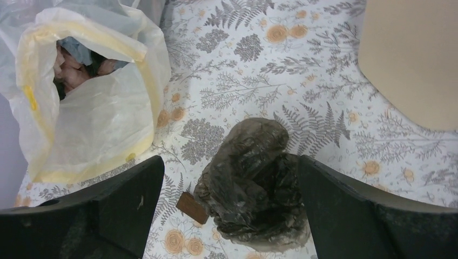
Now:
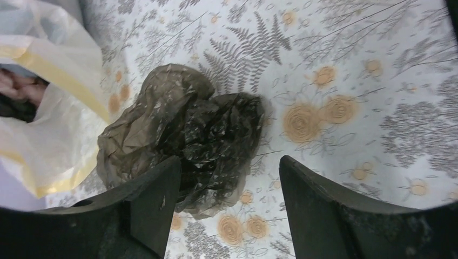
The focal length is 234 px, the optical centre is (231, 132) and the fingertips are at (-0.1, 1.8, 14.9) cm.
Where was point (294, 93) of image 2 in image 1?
[344, 171]
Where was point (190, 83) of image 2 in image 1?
[283, 140]
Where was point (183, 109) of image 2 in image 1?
[276, 159]
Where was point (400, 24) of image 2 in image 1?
[431, 153]
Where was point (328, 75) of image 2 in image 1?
[374, 168]
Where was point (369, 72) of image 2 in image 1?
[404, 177]
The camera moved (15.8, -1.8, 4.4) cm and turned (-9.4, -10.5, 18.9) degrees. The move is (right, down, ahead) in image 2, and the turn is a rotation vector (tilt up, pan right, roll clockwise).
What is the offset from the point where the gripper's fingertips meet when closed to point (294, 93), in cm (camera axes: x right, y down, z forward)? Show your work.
Match in image 1: (344, 171)
Lens distortion: small
Corrected for the turn = (344, 171) rotated by (9.4, 10.5, -18.9) degrees = (403, 84)
Parallax in x = 403 - 294 = 109 px
Pixels from centre = 403 - 231 = 172 px
Depth = (focal length * move right - pixels from centre * move ahead) / parallax = (234 * 15.8 - 172 * 4.4) / 109 = (3697.2 - 756.8) / 109 = 2940.4 / 109 = 27.0 cm
Right of the camera = (x - centre x) * depth / focal length = (294 - 231) * 27.0 / 234 = 7.3 cm
Down from the camera = (y - centre y) * depth / focal length = (93 - 132) * 27.0 / 234 = -4.5 cm
Offset = (right, down, depth) - fingertips = (7.3, -4.5, 27.0) - (-0.1, 1.8, 14.9) = (7.4, -6.3, 12.1) cm
Between the fingers? no
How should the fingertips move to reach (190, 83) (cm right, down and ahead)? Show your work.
Match in image 1: (283, 140)
Lens distortion: small
Corrected for the turn = (283, 140) rotated by (9.4, 10.5, -18.9) degrees = (324, 75)
Parallax in x = 324 - 190 = 134 px
Pixels from centre = 324 - 231 = 93 px
Depth = (focal length * move right - pixels from centre * move ahead) / parallax = (234 * 15.8 - 93 * 4.4) / 134 = (3697.2 - 409.2) / 134 = 3288 / 134 = 24.5 cm
Right of the camera = (x - centre x) * depth / focal length = (190 - 231) * 24.5 / 234 = -4.3 cm
Down from the camera = (y - centre y) * depth / focal length = (83 - 132) * 24.5 / 234 = -5.1 cm
Offset = (right, down, depth) - fingertips = (-4.3, -5.1, 24.5) - (-0.1, 1.8, 14.9) = (-4.2, -6.9, 9.6) cm
Between the fingers? no
